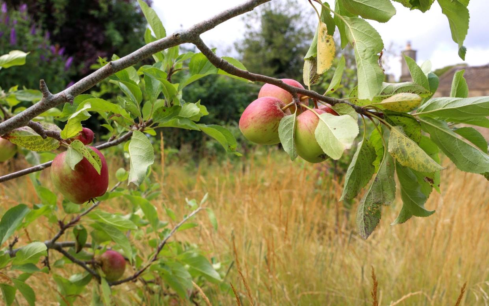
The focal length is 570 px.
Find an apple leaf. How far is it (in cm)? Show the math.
Location: (376, 198)
Endpoints: (361, 236), (391, 156)
Size in pixels = √((391 - 361)² + (236 - 156)²) = 85 px
Real size ≈ 9.5 cm
Depth = focal length × real size / size in pixels = 570 × 9.5 / 85 = 63.7 cm
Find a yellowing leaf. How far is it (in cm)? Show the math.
Location: (410, 153)
Endpoints: (390, 136), (434, 171)
Size in pixels = √((434 - 390)² + (171 - 136)²) = 56 px
Real size ≈ 6.1 cm
Depth = focal length × real size / size in pixels = 570 × 6.1 / 56 = 62.1 cm
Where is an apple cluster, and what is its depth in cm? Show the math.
Location: (272, 115)
Endpoints: (248, 105), (328, 157)
Size in pixels = √((328 - 248)² + (157 - 105)²) = 95 px
Real size ≈ 11.5 cm
Depth = focal length × real size / size in pixels = 570 × 11.5 / 95 = 69.0 cm
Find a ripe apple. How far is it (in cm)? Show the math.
Location: (79, 178)
Endpoints: (51, 173), (108, 183)
Size in pixels = √((108 - 51)² + (183 - 173)²) = 58 px
Real size ≈ 7.0 cm
Depth = focal length × real size / size in pixels = 570 × 7.0 / 58 = 68.8 cm
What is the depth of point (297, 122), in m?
0.659
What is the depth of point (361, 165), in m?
0.640
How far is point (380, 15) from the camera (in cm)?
60.1
